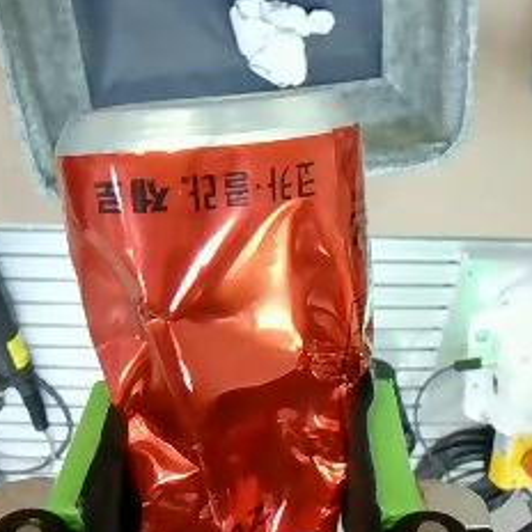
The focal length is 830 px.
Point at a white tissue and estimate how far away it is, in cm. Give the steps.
Pixel: (269, 28)
Edges: (230, 9), (303, 48)
Apparent size = sqrt((303 - 230)^2 + (48 - 9)^2) = 83 px
True size ≈ 5.4 cm
Depth = focal length * true size / apparent size = 830 * 5.4 / 83 = 54.0 cm
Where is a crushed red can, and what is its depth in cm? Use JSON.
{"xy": [218, 248], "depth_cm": 12.8}
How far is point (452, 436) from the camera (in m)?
0.864
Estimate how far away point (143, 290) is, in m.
0.131
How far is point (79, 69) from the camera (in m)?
0.547
